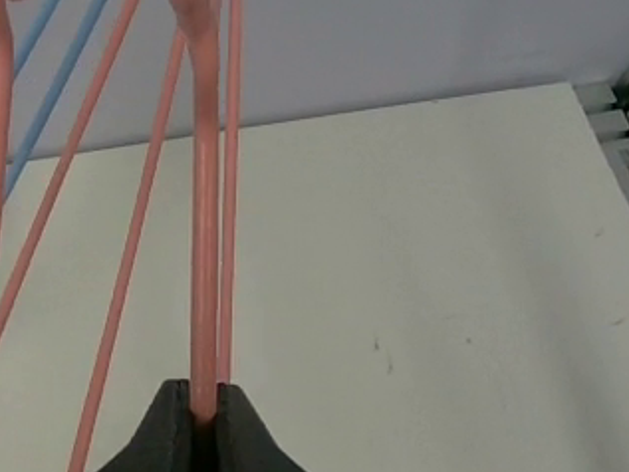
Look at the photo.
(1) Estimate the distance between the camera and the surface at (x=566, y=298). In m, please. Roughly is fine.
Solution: approx. 0.60m
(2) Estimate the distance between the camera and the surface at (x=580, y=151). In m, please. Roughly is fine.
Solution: approx. 0.67m
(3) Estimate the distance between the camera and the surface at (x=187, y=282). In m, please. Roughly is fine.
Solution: approx. 0.57m
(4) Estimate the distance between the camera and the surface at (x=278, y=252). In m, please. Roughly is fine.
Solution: approx. 0.59m
